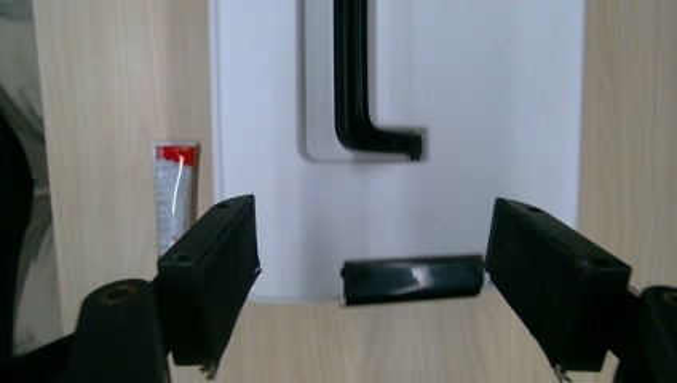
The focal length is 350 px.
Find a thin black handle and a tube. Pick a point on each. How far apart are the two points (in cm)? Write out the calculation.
Thin black handle: at (360, 138), depth ~ 14.8 cm
Tube: at (174, 155), depth ~ 27.3 cm
Offset in the image plane ~ 13.8 cm
Depth offset = 27.3 - 14.8 = 12.5 cm
Straight-line distance = sqrt(offset in the image plane**2 + depth offset**2) = sqrt(13.8**2 + 12.5**2) = 18.6 cm
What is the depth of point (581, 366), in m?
0.07
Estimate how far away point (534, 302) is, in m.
0.08
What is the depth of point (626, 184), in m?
0.35
